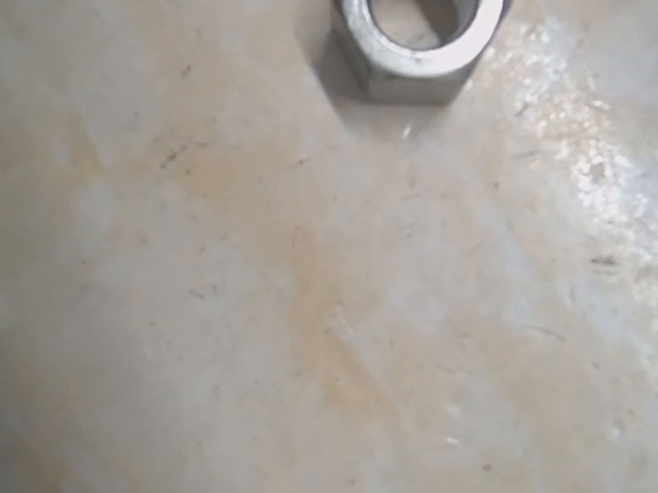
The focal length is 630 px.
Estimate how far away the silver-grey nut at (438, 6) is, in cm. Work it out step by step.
Real span ≈ 2.4 cm
Endpoints: (336, 6), (506, 6)
Span in pixels = 506 - 336 = 170 px
Depth = focal length · real span / span in pixels = 630 · 2.4 / 170 = 8.9 cm
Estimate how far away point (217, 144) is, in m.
0.104
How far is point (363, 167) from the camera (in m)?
0.102
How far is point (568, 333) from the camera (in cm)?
9.9
